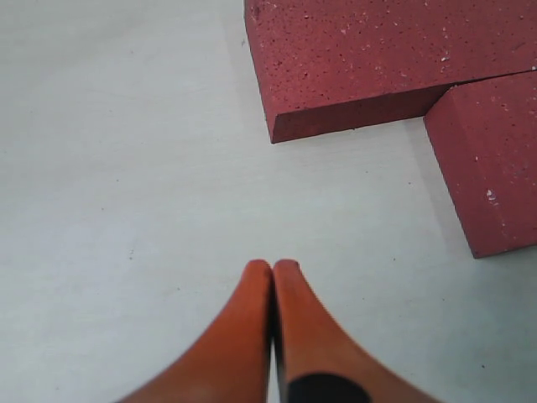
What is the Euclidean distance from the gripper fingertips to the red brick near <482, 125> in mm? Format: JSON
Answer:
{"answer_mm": 241}
